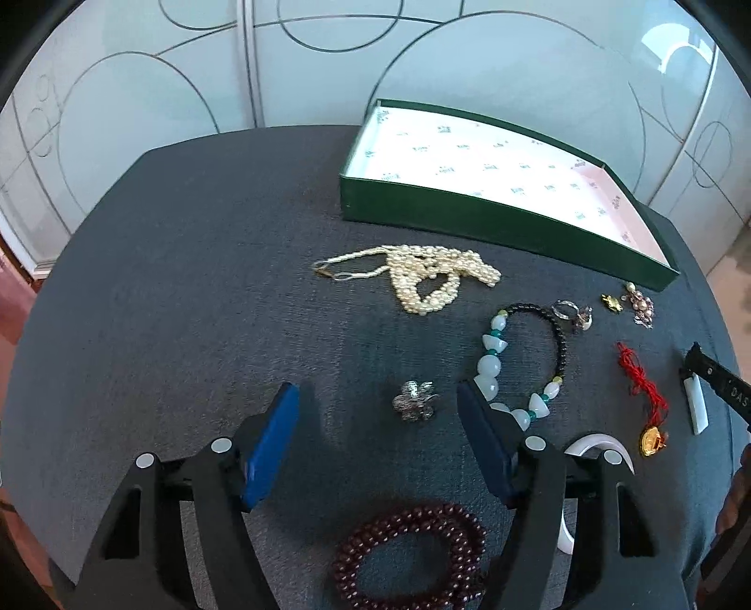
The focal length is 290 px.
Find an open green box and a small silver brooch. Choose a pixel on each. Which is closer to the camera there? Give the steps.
Open green box: at (470, 221), depth ≈ 17.8 cm
Small silver brooch: at (414, 401), depth ≈ 13.0 cm
Depths: 13.0 < 17.8
Closer: small silver brooch
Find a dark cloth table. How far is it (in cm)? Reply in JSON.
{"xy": [188, 282], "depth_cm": 15.9}
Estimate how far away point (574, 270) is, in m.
0.190
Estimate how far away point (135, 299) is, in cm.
14.9
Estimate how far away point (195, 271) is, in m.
0.164
